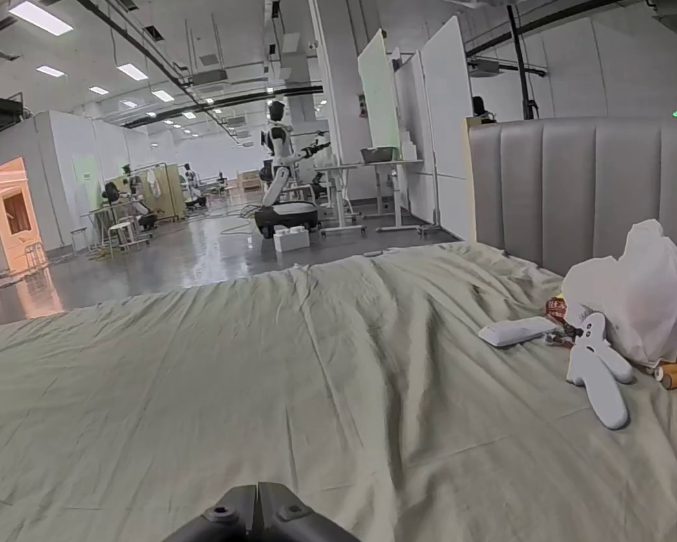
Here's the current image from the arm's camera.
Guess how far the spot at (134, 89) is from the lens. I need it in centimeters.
~620.2 centimeters.
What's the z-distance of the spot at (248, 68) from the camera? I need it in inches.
~262.7 inches.
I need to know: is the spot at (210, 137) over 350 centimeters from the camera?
Yes.
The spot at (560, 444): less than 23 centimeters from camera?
No.
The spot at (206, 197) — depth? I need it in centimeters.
~648.2 centimeters.
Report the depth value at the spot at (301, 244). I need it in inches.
~137.8 inches.
